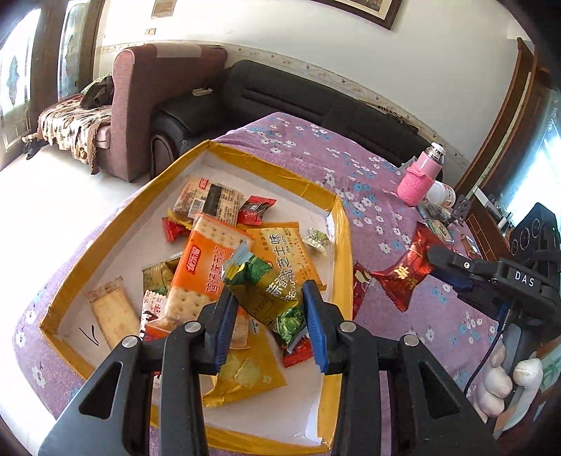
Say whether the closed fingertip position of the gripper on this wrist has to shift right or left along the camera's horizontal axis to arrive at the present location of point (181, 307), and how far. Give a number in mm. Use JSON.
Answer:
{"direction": "left", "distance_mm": 55}

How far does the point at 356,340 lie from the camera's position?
7.0 centimetres

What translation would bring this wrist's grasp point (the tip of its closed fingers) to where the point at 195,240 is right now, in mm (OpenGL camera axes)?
(-59, 26, -36)

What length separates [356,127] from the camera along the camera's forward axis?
4.333 ft

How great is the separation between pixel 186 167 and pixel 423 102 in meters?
1.890

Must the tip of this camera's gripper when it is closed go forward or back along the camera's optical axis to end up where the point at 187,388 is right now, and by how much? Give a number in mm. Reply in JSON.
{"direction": "back", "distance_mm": 82}

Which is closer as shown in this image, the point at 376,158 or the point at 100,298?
the point at 100,298

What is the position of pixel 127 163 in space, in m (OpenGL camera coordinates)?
(-0.912, 0.427, -1.123)

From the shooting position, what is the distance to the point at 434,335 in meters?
0.234

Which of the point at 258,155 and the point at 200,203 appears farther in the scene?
the point at 258,155

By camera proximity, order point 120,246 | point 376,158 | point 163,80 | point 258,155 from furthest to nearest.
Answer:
point 163,80 → point 376,158 → point 258,155 → point 120,246

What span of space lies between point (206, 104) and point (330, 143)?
3.408 feet

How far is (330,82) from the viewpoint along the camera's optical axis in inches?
53.69

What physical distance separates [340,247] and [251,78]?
5.120ft

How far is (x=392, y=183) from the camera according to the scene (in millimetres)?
561

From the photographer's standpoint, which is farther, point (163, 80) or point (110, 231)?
point (163, 80)

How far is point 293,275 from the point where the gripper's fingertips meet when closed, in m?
0.088

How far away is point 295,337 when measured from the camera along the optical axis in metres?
0.103

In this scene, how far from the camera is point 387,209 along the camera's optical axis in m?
0.423

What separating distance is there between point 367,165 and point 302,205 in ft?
1.265

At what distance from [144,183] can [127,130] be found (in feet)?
1.412

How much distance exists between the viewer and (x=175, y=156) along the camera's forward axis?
119.6 centimetres

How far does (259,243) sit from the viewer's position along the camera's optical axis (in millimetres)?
229

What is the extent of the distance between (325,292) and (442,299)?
0.914ft

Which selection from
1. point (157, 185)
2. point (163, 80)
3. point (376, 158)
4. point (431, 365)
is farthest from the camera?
point (163, 80)

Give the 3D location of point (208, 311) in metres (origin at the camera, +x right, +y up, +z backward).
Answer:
(-0.028, -0.037, -0.091)

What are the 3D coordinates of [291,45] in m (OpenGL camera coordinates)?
(0.176, 1.458, -1.236)
